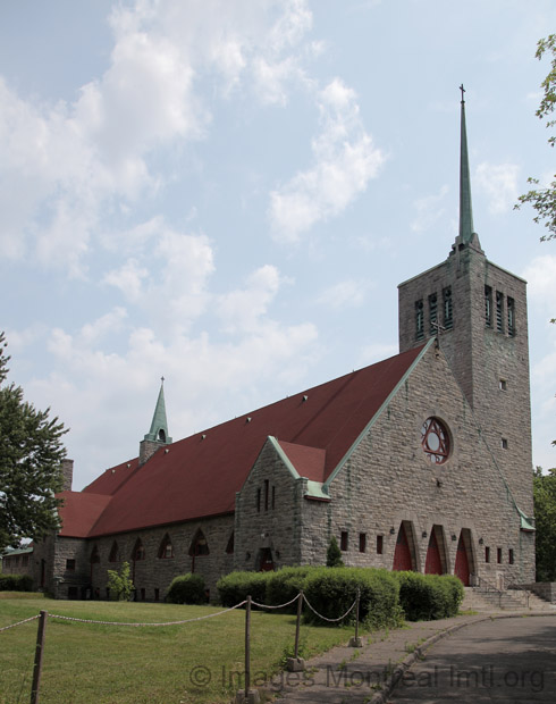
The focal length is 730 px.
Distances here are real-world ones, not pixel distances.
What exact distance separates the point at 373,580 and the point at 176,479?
22.5 metres

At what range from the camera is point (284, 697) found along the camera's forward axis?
9.62m

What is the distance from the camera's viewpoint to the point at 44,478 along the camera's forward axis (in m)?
33.1

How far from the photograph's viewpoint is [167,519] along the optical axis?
3441 cm

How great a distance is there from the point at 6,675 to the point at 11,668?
0.66 m

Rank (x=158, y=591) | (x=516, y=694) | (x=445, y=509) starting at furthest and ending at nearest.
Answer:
(x=158, y=591) → (x=445, y=509) → (x=516, y=694)

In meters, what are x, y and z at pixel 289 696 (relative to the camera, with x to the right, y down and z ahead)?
(0.16, 4.58, 9.70)

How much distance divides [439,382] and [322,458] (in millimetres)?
6550

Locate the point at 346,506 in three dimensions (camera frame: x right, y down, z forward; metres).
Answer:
(2.42, 5.45, 25.66)

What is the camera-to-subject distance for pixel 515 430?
41531mm

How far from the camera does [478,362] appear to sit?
40.3m

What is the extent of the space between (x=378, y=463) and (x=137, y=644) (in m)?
14.6

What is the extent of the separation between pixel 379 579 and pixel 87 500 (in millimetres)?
32161

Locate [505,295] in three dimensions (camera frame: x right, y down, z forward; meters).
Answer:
(13.54, -3.34, 43.34)

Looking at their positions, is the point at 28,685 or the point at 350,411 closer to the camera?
the point at 28,685

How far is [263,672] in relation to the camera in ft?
36.1

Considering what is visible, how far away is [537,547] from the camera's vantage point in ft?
176

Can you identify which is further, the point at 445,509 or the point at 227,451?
the point at 227,451

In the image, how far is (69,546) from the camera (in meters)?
43.2

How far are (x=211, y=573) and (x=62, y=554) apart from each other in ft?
54.1

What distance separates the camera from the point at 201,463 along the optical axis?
1518 inches

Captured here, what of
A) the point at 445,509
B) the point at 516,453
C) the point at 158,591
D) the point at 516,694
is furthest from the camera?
the point at 516,453

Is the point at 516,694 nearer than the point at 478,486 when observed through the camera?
Yes
